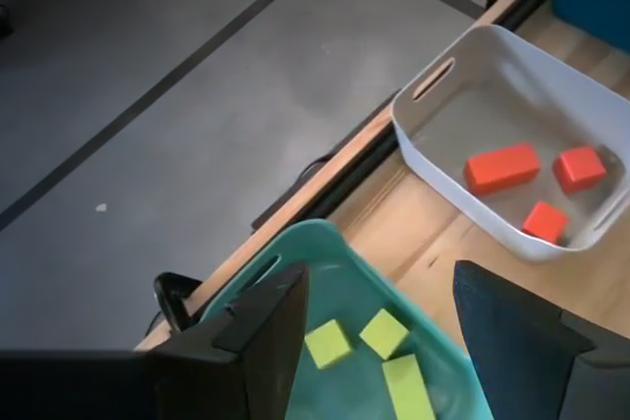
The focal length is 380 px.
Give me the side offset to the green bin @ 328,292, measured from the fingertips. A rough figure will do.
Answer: left by 35 mm
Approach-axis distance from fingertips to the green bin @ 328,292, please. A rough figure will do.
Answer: 212 mm
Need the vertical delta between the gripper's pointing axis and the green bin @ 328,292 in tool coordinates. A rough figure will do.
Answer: down by 135 mm
